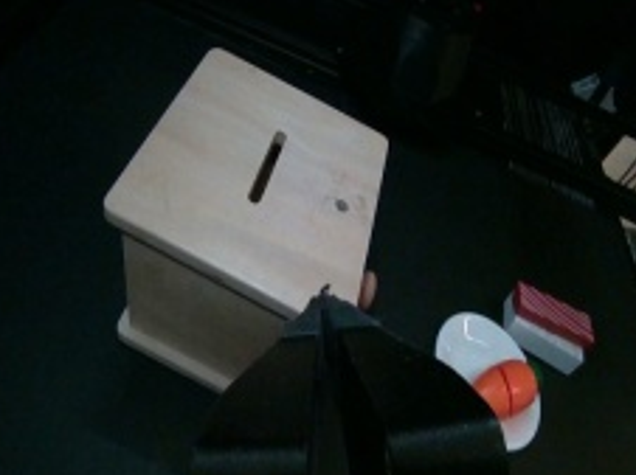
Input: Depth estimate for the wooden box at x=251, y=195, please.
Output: 27.8 centimeters
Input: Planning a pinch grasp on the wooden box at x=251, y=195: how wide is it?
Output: 14.3 centimeters
